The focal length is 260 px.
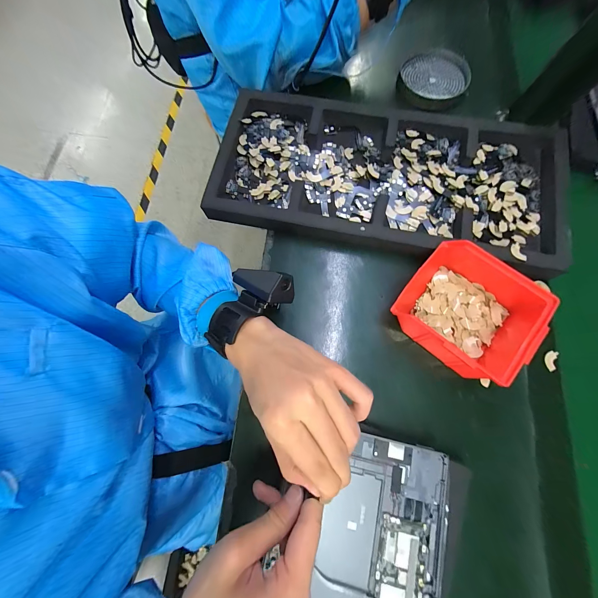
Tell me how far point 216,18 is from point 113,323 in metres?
0.45

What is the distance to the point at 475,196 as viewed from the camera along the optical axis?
36.3cm

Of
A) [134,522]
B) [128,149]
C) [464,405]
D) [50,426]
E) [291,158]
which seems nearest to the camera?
[50,426]

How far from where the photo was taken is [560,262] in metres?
0.32

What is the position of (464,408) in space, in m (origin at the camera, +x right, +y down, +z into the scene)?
(0.200, 0.132, 0.310)

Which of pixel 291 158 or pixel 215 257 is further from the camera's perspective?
pixel 291 158

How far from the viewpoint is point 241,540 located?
0.618ft

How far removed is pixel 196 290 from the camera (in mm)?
263

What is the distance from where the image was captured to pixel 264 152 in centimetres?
38.8

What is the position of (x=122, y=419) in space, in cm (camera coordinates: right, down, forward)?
(-16.8, 11.5, 24.4)

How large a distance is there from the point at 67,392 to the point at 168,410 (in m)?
0.19

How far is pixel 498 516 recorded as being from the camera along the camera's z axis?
10.45 inches

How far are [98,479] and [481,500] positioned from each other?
1.248 feet

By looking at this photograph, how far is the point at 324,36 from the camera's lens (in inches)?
14.25

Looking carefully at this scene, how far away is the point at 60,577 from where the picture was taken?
194 millimetres

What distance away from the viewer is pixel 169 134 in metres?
1.31

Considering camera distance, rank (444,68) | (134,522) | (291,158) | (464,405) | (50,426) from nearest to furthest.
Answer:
(50,426) < (134,522) < (464,405) < (291,158) < (444,68)

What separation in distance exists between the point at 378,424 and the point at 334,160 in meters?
0.37

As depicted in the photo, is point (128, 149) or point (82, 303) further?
point (128, 149)

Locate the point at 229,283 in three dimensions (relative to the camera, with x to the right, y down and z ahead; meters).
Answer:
(-0.080, -0.018, 0.295)

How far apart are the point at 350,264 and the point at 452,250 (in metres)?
0.13

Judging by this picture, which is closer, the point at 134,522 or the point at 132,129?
the point at 134,522

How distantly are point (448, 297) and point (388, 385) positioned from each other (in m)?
0.14
